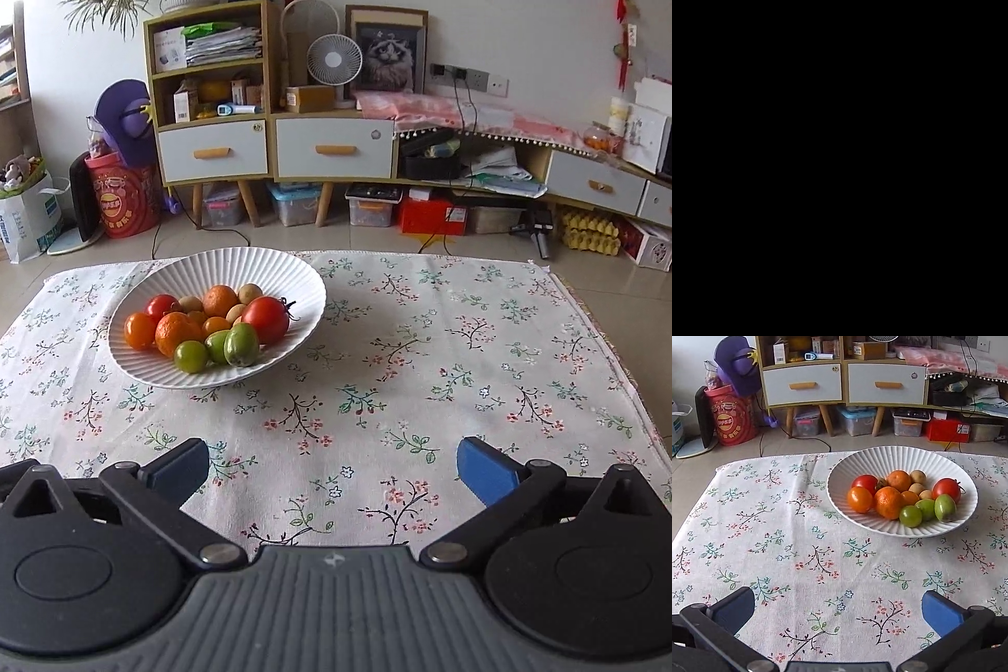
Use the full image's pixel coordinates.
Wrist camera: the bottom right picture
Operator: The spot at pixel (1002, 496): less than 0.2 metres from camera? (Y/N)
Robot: N
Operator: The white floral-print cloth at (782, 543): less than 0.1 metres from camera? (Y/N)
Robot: N
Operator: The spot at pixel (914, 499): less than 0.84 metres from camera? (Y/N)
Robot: Y
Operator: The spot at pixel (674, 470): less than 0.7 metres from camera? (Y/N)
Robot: N
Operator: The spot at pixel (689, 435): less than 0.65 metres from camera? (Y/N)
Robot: N
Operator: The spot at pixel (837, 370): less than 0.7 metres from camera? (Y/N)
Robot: N
